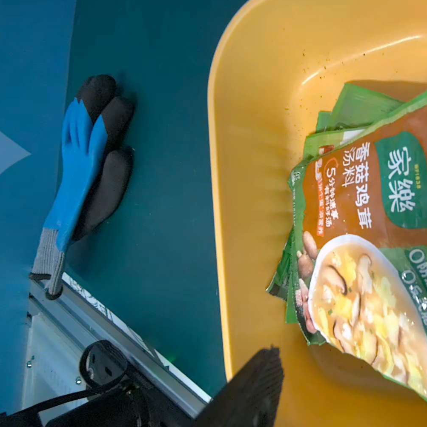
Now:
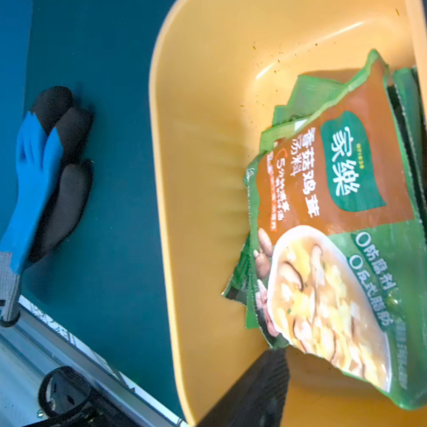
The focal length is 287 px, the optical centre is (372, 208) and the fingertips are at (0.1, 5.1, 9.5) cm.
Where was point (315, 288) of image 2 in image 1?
[360, 294]
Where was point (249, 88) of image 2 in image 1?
[294, 93]
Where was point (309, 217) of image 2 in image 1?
[360, 228]
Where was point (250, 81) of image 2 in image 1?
[296, 86]
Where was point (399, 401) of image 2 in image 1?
out of view
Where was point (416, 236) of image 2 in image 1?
out of view
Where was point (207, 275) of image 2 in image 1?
[253, 270]
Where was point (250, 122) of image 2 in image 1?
[294, 125]
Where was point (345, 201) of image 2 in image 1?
[400, 218]
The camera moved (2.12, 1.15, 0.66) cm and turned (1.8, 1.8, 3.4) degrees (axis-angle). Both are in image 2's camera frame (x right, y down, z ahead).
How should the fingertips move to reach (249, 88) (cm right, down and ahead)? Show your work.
Match in image 1: (294, 93)
Lens distortion: small
With the camera's turn undone = (294, 93) rotated by (-1.8, -1.8, -3.4) degrees = (279, 107)
Disparity in x = 279 - 249 = 30 px
Pixels from centre = 279 - 372 = -93 px
Depth = (focal length * move right - pixels from centre * move ahead) / disparity = (287 * 2.12 - (-93) * 0.66) / 30 = (608.44 - (-61.38)) / 30 = 669.82 / 30 = 22.3 cm
Right of the camera ≈ -9.6 cm
Down from the camera ≈ -8.7 cm
Offset = (right, down, depth) - fingertips = (-9.6, -8.7, 22.3) - (0.1, 5.1, 9.5) = (-9.7, -13.8, 12.8) cm
Is that point where the fingertips would close? no
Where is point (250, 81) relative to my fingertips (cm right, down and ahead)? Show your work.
Match in image 1: (296, 86)
Lens distortion: small
With the camera's turn undone = (296, 86) rotated by (-1.8, -1.8, -3.4) degrees = (280, 100)
Disparity in x = 280 - 250 = 30 px
Pixels from centre = 280 - 372 = -92 px
Depth = (focal length * move right - pixels from centre * move ahead) / disparity = (287 * 2.12 - (-92) * 0.66) / 30 = (608.44 - (-60.72)) / 30 = 669.16 / 30 = 22.3 cm
Right of the camera ≈ -9.5 cm
Down from the camera ≈ -9.2 cm
Offset = (right, down, depth) - fingertips = (-9.5, -9.2, 22.3) - (0.1, 5.1, 9.5) = (-9.6, -14.3, 12.8) cm
Is that point where the fingertips would close? no
